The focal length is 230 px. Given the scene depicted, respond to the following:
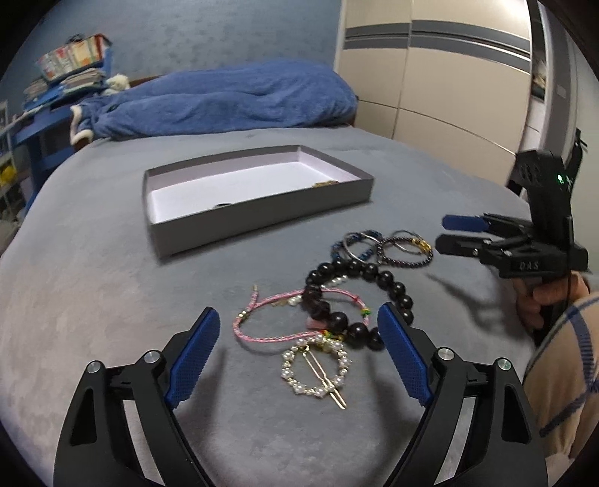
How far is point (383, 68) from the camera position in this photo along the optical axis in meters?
1.265

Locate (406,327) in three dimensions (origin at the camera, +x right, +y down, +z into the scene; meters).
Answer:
(0.046, 0.034, 0.087)

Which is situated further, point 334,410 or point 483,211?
point 483,211

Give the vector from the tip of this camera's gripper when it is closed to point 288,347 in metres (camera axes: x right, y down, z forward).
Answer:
(-0.007, 0.028, 0.004)

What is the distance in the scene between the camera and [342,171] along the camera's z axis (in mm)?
362

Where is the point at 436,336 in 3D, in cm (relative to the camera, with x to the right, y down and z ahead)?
(10.4, 6.7, 14.3)

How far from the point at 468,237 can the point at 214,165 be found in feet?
1.192

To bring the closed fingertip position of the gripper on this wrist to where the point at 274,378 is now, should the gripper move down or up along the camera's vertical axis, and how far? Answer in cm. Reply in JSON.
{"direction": "down", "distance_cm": 4.0}

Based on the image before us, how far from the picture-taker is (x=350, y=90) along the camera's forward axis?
0.989m

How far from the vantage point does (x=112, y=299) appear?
0.139m

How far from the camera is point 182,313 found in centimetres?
14.4

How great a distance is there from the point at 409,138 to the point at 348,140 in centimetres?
88.6

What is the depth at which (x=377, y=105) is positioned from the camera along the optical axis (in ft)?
4.808

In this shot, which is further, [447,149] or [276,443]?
[447,149]

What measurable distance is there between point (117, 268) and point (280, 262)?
6.24 inches

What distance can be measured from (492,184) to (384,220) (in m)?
0.665

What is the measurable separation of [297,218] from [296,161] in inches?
8.68

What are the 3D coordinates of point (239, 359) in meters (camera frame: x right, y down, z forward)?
(-0.036, 0.067, 0.124)

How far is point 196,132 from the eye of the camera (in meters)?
0.810

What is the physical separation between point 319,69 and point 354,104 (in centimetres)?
28.8

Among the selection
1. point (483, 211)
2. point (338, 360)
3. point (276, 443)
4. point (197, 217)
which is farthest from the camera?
point (483, 211)

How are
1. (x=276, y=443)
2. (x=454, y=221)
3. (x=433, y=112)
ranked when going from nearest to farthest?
1. (x=276, y=443)
2. (x=454, y=221)
3. (x=433, y=112)

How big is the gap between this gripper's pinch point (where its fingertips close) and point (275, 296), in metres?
0.038

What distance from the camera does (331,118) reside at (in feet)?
3.213

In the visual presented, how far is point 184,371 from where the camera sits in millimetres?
69

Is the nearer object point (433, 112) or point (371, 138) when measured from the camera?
point (371, 138)

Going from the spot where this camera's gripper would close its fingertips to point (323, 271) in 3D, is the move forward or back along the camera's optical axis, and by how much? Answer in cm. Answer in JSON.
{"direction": "forward", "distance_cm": 4.7}
